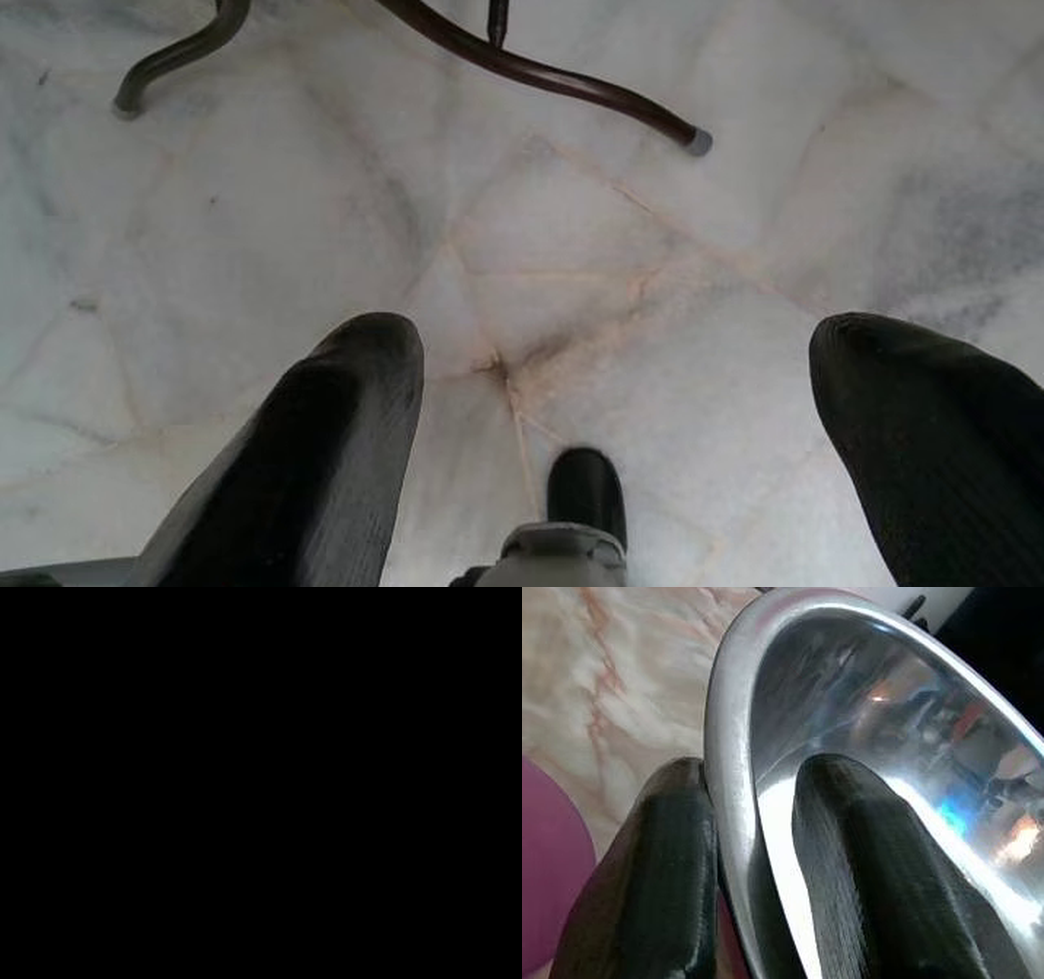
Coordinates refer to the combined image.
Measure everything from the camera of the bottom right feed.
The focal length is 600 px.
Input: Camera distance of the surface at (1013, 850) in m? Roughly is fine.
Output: around 0.20 m
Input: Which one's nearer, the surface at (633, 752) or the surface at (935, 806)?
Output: the surface at (935, 806)
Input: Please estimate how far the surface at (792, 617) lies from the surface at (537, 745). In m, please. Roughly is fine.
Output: around 0.21 m
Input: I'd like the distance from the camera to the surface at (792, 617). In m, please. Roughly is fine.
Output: around 0.13 m
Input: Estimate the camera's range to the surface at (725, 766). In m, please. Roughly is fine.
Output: around 0.09 m
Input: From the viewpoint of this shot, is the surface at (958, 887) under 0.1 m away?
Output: yes
